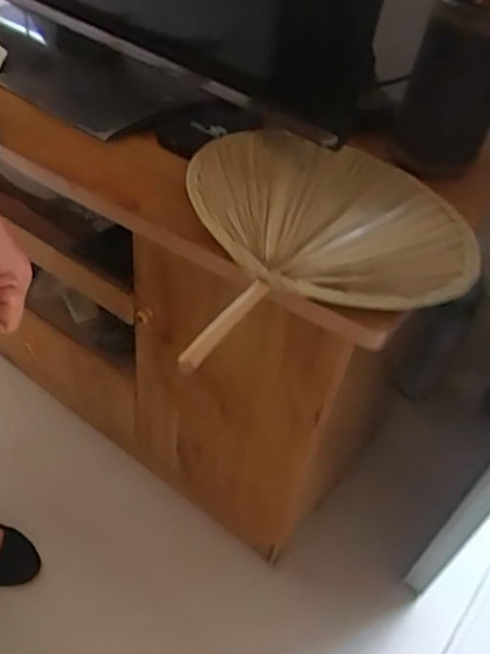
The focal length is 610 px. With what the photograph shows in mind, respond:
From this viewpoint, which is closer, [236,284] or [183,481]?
[236,284]

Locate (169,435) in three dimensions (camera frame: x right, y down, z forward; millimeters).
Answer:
(-119, 171, 956)

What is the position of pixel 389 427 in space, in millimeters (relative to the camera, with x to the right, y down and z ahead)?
(260, 182, 1121)

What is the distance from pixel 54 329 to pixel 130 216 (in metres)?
0.40

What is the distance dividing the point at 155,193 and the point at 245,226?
0.12 meters

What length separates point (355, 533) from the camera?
1.14m

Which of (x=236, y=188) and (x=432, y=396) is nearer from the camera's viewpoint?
(x=236, y=188)

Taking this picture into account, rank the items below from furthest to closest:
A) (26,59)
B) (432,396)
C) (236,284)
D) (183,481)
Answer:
(432,396) → (183,481) → (26,59) → (236,284)

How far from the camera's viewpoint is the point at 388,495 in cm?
111.4

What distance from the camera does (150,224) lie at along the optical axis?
26.06 inches

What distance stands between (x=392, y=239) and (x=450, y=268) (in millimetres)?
92

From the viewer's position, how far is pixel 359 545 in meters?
1.12

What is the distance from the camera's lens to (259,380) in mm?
748

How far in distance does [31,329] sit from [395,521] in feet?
2.38

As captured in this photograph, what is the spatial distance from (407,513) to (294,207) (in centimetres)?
65.2

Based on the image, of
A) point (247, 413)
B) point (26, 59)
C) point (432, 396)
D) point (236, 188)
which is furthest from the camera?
point (432, 396)

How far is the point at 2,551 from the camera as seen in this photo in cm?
95.9

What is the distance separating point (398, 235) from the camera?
0.71m

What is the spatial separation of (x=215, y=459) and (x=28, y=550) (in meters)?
0.36

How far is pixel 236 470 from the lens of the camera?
86.7cm

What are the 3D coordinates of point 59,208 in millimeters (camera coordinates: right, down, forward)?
(-288, -183, 939)

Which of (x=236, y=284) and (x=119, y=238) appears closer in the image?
(x=236, y=284)

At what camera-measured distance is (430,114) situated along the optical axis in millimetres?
815
